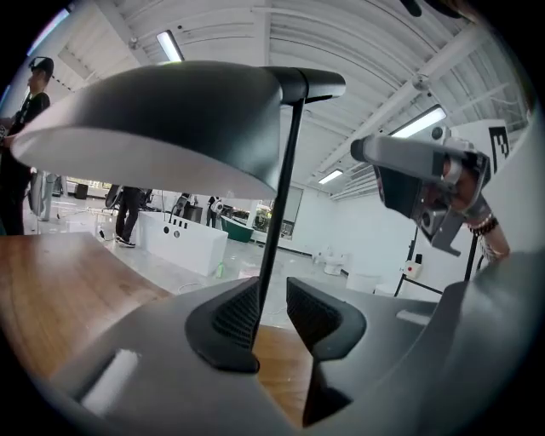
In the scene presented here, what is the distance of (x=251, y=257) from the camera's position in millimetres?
3162

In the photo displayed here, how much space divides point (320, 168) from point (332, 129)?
1.430 meters

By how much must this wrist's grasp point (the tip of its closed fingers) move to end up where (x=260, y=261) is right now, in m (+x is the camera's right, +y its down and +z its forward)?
(-0.299, 1.033, 2.952)

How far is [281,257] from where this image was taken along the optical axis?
3.755m

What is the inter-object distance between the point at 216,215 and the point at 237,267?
9.194 ft

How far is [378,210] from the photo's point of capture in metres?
2.627

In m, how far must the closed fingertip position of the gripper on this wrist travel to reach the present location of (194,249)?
1.955

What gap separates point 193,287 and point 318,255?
141.48 inches

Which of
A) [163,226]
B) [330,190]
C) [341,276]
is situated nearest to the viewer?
[163,226]

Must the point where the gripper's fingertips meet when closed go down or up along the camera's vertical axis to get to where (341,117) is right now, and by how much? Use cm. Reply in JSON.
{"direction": "up", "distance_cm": 169.0}

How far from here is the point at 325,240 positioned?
4.353m

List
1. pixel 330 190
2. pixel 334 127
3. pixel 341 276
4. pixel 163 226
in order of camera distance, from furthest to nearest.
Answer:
pixel 330 190
pixel 341 276
pixel 334 127
pixel 163 226

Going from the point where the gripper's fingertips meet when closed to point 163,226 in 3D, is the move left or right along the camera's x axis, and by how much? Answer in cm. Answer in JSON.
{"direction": "left", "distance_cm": 168.4}

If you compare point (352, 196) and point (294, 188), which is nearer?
point (352, 196)

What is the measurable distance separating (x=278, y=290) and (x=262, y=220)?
2.815 meters

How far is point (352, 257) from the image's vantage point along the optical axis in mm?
3119

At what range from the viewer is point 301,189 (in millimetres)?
4435

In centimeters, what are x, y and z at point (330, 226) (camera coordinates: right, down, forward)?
(210.8, 32.5, 436.1)

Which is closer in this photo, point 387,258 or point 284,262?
point 387,258

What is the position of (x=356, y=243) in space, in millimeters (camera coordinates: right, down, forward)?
(2326, 721, 3141)

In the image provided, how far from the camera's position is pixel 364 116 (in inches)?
55.97

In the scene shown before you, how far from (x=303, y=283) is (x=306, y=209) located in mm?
4493

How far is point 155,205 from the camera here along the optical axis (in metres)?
3.859

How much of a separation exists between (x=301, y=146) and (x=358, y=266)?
131.33 inches

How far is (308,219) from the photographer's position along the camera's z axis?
14.433ft

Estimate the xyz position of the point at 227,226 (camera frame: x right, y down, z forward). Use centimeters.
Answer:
(-152.9, 31.4, 430.8)

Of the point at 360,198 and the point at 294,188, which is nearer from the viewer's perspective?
the point at 360,198
